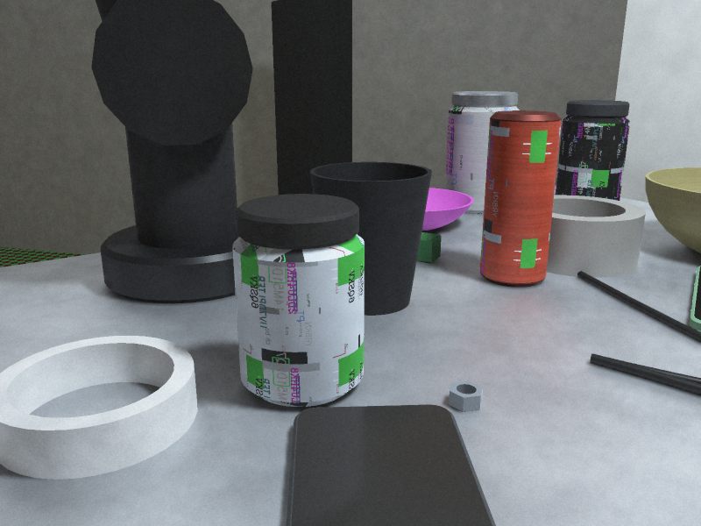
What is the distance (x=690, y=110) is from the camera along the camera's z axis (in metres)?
0.865

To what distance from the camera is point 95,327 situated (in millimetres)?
420

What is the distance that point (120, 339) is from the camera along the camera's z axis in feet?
1.127

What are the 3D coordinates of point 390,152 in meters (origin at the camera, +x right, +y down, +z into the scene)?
(0.198, -0.552, 3.086)

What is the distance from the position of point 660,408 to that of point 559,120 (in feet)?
0.753

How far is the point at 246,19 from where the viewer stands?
3.077m

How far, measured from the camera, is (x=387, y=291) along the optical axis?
433mm

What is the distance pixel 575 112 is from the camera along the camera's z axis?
2.124 ft

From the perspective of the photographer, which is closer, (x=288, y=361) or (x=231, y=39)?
(x=288, y=361)

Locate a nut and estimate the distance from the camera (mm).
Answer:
[465,396], 314 mm

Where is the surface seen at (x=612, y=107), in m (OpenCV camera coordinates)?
(0.265, -0.158, 0.629)

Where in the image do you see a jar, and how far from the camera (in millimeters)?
(300, 297), 297 millimeters

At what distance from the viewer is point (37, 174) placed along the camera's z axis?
144.36 inches

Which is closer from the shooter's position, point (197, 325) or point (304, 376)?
point (304, 376)

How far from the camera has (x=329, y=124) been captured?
1975mm

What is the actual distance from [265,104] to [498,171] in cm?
286.1

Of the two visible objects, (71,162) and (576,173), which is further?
(71,162)

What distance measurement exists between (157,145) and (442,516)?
1.098ft

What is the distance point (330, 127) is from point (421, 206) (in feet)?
5.274
